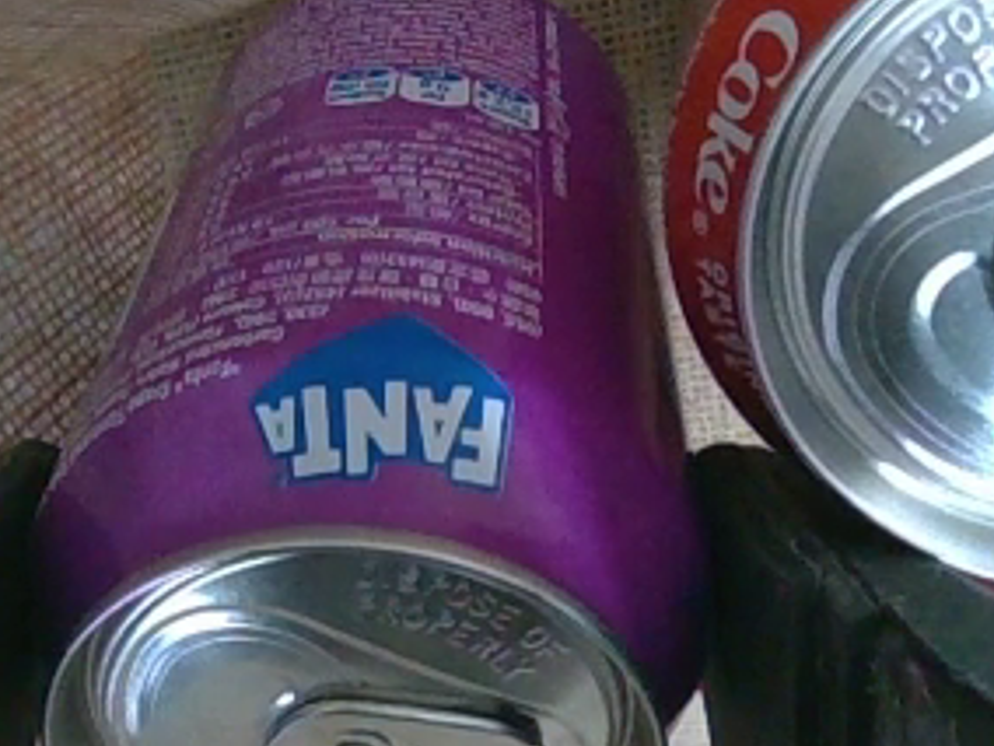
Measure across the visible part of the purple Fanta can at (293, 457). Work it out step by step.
Real span ≈ 5.4 cm
Opposite edges: (64, 466), (680, 444)
Apparent span = √((680 − 64)² + (466 − 444)²) = 616 px
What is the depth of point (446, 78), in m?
0.147
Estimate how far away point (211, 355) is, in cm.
11.5
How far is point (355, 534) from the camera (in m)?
0.100
